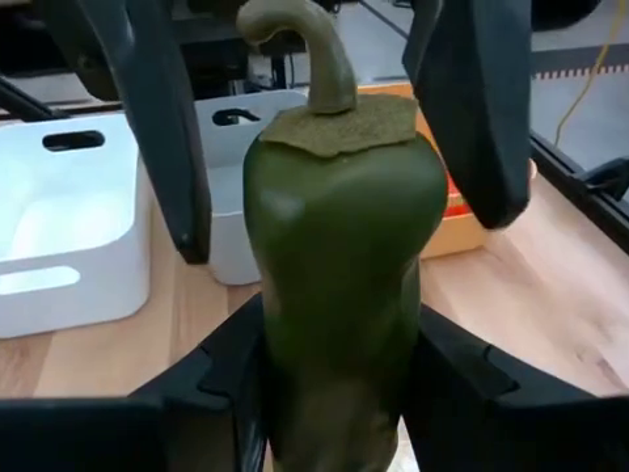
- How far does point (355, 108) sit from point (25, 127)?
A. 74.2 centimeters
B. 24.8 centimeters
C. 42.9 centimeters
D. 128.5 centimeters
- C
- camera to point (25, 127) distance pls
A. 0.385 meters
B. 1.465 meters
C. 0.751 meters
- A
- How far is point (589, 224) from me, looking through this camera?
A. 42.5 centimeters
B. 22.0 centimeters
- A
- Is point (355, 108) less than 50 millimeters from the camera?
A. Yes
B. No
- B
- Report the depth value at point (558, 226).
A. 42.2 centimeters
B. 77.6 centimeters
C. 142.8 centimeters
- A
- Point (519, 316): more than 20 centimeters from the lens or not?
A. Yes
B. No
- A
